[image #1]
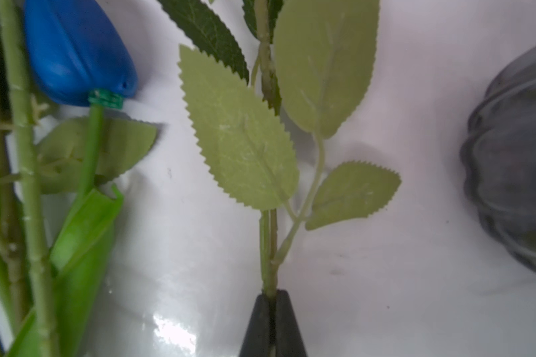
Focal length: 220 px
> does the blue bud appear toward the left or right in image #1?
left
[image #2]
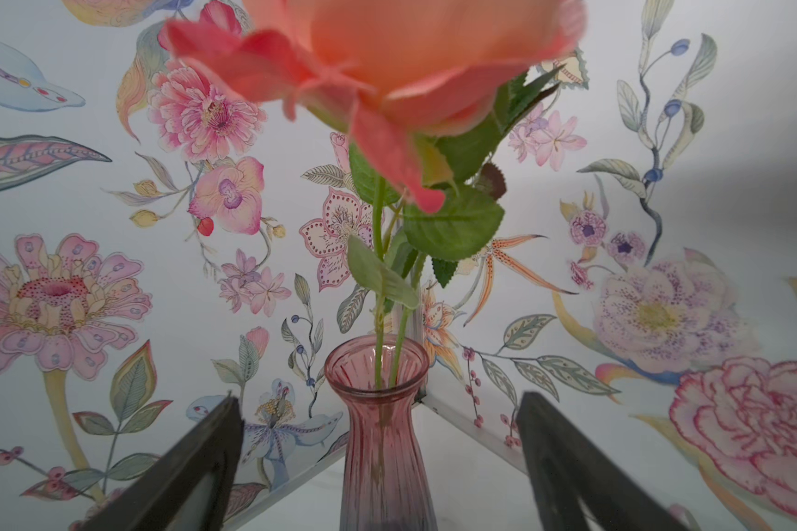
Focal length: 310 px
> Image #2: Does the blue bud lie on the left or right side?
right
